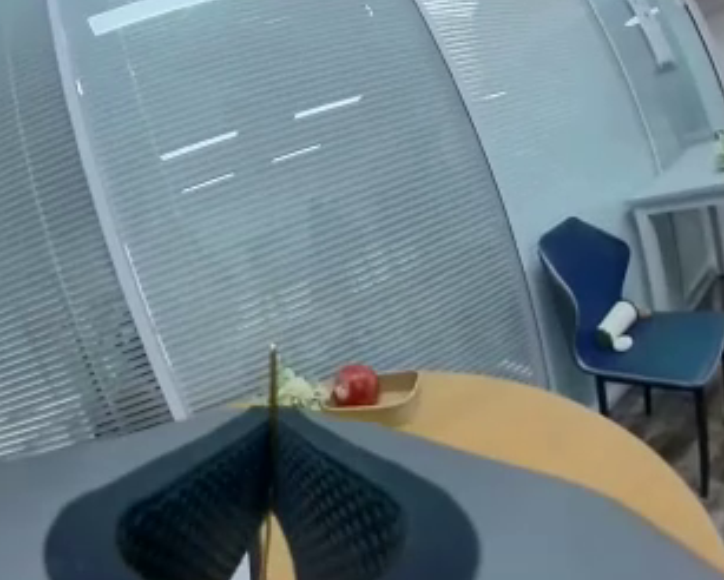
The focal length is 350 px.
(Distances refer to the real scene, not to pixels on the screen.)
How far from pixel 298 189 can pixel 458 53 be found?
728 millimetres

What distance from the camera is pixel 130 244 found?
73.6 cm

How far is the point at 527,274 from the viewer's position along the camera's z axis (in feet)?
3.796

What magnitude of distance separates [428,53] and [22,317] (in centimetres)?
140.5

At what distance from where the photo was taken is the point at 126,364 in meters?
0.763

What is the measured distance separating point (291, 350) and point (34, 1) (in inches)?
50.67

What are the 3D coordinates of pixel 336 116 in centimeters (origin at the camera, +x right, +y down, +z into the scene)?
(-5.6, -46.8, 90.1)

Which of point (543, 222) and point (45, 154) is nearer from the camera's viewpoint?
point (45, 154)

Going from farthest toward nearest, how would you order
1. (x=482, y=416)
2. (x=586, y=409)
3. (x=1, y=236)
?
(x=1, y=236) → (x=482, y=416) → (x=586, y=409)

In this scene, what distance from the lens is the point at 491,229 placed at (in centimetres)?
110.5

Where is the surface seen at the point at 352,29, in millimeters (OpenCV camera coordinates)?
(8, -765, 901)

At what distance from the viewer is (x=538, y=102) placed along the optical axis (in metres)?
1.170

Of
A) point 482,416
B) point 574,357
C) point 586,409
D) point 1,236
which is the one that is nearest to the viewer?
point 586,409

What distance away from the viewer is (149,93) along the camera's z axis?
0.712m

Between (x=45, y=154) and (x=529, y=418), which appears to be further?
(x=45, y=154)

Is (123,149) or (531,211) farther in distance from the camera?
(531,211)

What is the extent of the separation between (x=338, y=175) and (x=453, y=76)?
0.530m

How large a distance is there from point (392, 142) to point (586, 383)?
44.45 inches

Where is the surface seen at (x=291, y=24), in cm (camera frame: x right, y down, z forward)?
(-16.8, -75.2, 83.3)

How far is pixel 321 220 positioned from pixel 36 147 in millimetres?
793

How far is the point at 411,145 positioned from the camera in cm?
98.8

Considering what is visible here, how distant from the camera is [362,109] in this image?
926 mm

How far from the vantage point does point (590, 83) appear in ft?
4.261
